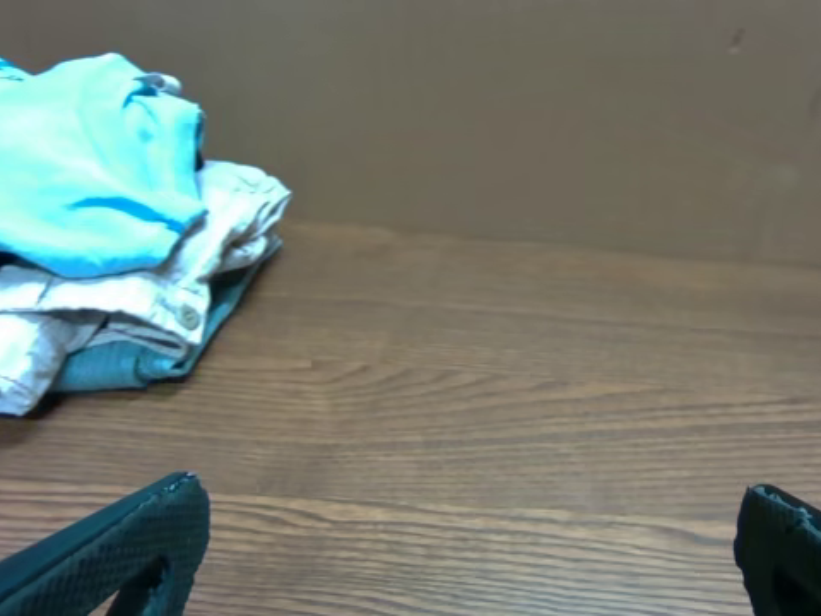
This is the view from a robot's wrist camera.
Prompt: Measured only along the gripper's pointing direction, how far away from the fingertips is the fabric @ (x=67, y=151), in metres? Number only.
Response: 0.261

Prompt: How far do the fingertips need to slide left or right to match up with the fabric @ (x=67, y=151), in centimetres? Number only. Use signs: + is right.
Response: -24.2

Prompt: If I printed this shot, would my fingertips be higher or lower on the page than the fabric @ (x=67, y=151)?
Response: lower

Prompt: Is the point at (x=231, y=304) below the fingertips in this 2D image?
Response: no

